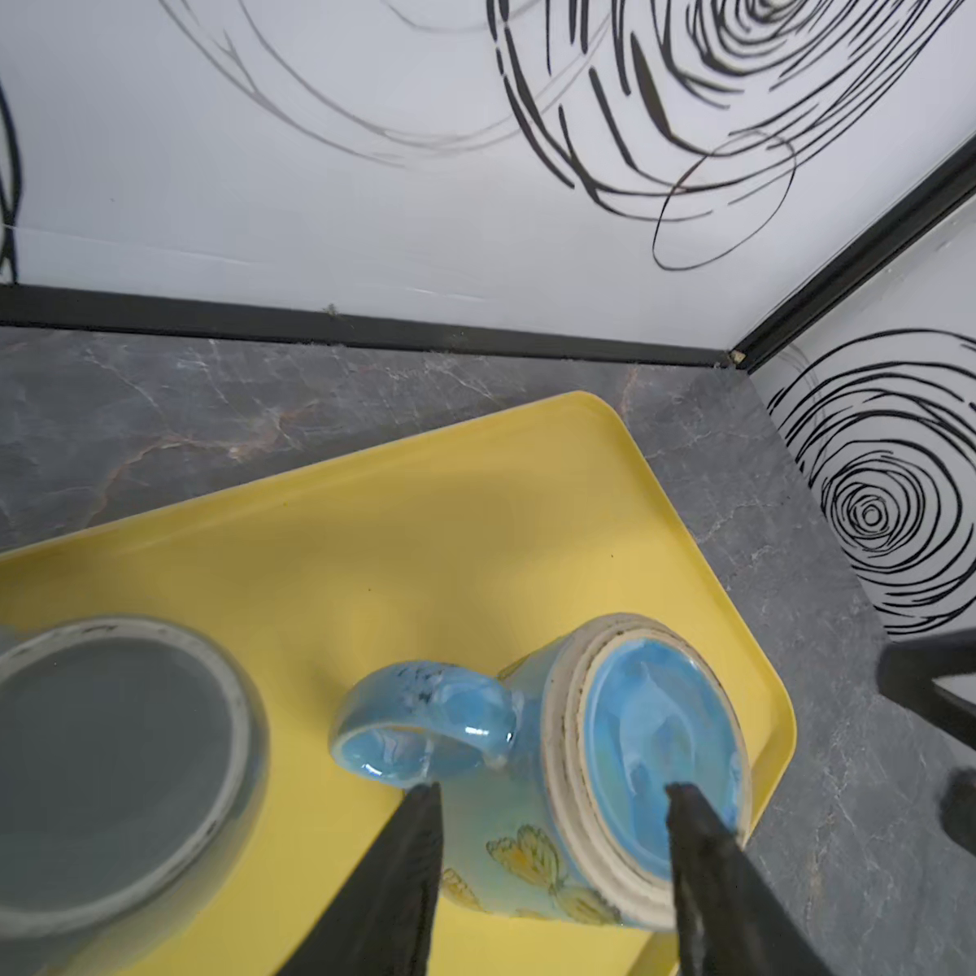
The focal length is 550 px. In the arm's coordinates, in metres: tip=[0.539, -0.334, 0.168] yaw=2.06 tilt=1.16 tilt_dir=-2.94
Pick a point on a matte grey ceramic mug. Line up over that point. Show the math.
Matte grey ceramic mug: pixel (59, 818)
Where the gripper would land: (321, 863)
Gap right in the image ≈ -0.072 m
Gap up in the image ≈ 0.001 m
Image right, in the arm's axes = (cos(yaw), sin(yaw)) = (cos(2.06), sin(2.06)) = (-0.470, 0.883)
Image up, in the arm's axes = (-sin(yaw), cos(yaw)) = (-0.883, -0.470)
Move = gap right × image right + gap up × image up = -0.072 × (-0.470, 0.883) + 0.001 × (-0.883, -0.470) = (0.033, -0.064) m
New position = tip + move = (0.539, -0.334) + (0.033, -0.064) = (0.572, -0.398) m
Length of the move = √(0.033² + (-0.064)²) = 0.072 m
Already lined up (within 0.02 m)? 0.072 ≥ 0.02, so no
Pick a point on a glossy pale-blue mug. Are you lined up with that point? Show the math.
Glossy pale-blue mug: pixel (553, 747)
Where the gripper would land: (321, 863)
Gap right in the image ≈ 0.031 m
Gap up in the image ≈ 0.021 m
Image right, in the arm's axes = (cos(yaw), sin(yaw)) = (cos(2.06), sin(2.06)) = (-0.470, 0.883)
Image up, in the arm's axes = (-sin(yaw), cos(yaw)) = (-0.883, -0.470)
Move = gap right × image right + gap up × image up = 0.031 × (-0.470, 0.883) + 0.021 × (-0.883, -0.470) = (-0.033, 0.018) m
New position = tip + move = (0.539, -0.334) + (-0.033, 0.018) = (0.506, -0.316) m
Length of the move = √((-0.033)² + 0.018²) = 0.038 m
Lined up (within 0.02 m)? 0.038 ≥ 0.02, so no
